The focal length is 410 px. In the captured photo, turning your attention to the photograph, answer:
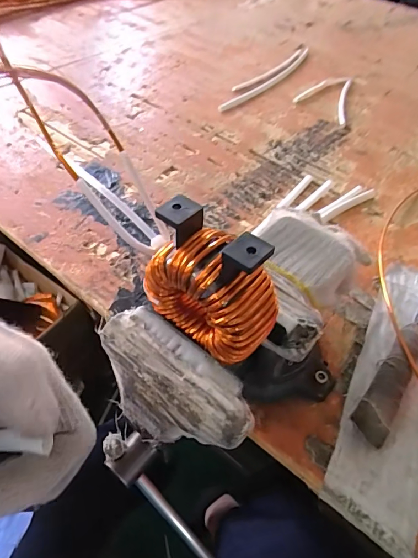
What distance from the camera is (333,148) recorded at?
2.047ft

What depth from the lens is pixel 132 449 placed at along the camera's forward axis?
261 millimetres

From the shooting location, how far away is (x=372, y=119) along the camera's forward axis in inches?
27.02

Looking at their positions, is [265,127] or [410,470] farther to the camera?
[265,127]

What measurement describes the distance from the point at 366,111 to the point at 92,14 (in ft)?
2.24

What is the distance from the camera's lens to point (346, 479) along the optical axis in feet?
1.04

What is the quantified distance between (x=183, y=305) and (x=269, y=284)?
0.06 meters

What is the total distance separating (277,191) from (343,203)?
86mm

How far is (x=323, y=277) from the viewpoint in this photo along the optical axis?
303mm

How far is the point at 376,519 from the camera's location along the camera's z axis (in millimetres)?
303

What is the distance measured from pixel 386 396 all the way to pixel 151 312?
0.696 feet

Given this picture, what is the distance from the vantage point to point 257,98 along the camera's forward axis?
71.2 centimetres

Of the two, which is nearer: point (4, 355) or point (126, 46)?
point (4, 355)

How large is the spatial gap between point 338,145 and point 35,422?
0.59 meters

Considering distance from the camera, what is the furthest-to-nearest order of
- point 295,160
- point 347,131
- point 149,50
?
point 149,50 → point 347,131 → point 295,160

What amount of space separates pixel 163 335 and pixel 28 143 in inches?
18.61

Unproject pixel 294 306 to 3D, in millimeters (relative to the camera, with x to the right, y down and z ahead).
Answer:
(56, 18, 269)

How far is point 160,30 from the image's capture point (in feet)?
2.92

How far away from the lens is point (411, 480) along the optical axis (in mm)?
320

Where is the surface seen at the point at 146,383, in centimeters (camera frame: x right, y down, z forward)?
(-3.6, 6.1, 23.9)

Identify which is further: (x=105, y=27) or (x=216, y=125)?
(x=105, y=27)

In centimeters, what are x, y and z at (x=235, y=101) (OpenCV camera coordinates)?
(4.5, -30.1, 69.8)

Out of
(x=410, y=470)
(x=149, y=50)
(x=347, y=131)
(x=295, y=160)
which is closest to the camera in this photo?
(x=410, y=470)
